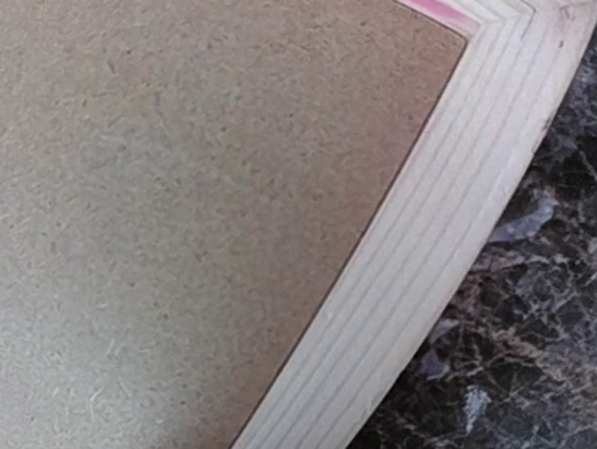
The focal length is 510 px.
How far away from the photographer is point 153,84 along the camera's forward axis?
0.084 metres

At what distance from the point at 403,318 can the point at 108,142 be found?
5.9cm

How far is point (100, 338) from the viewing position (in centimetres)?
8.9

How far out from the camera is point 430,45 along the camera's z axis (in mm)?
80

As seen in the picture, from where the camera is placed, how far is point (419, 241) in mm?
82

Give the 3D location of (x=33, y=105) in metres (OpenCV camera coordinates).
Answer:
(-0.049, -0.023, 0.086)

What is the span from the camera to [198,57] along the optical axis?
8.4cm

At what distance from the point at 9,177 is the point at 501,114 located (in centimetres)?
8.9

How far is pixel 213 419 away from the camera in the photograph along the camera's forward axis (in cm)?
8.9

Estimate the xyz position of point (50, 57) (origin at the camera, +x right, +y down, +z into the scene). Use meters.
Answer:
(-0.045, -0.032, 0.084)

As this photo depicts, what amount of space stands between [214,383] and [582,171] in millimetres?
76

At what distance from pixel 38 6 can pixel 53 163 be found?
0.104ft

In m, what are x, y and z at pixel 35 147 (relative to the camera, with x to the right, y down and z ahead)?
(-0.049, -0.015, 0.086)

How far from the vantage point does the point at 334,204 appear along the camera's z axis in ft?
0.277

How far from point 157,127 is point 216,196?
16 mm

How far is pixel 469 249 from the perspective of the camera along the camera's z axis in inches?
3.20

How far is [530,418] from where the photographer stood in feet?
0.280

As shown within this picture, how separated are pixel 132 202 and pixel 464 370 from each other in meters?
0.066
